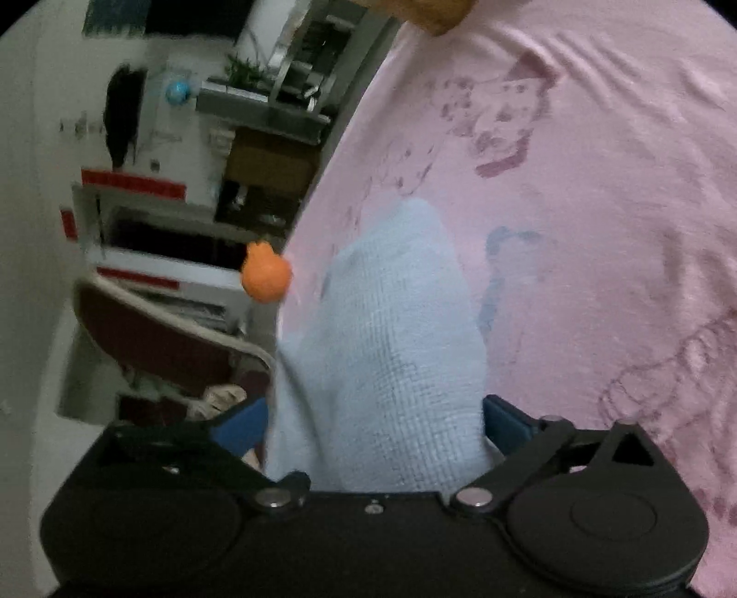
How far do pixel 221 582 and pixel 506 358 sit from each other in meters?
0.165

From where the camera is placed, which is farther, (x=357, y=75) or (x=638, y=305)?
(x=357, y=75)

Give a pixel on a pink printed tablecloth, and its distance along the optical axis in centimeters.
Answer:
(599, 192), 13.1 centimeters

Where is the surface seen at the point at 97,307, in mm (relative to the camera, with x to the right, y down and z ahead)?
(-616, -26, 576)

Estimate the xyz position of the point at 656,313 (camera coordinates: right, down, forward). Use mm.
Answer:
(111, -2, 103)

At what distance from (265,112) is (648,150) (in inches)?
91.52

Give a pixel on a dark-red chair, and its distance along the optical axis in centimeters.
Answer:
[152, 341], 65.2 centimeters

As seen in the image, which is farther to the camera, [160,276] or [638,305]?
[160,276]

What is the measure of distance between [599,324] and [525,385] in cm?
4.9

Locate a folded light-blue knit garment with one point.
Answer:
[391, 349]

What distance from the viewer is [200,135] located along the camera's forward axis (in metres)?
2.007

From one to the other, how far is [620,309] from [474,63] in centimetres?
23.8

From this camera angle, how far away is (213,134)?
6.288 ft

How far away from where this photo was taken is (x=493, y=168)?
0.200 m

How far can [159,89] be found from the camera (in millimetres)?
1591

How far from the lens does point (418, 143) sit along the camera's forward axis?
288mm

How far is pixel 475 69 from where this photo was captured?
0.223 m

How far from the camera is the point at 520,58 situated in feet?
0.582

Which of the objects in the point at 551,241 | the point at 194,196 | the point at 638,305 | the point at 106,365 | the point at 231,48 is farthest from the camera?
the point at 106,365

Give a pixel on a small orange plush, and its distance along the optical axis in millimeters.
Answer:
[266,278], 584 millimeters

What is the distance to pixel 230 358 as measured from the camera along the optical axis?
26.31 inches
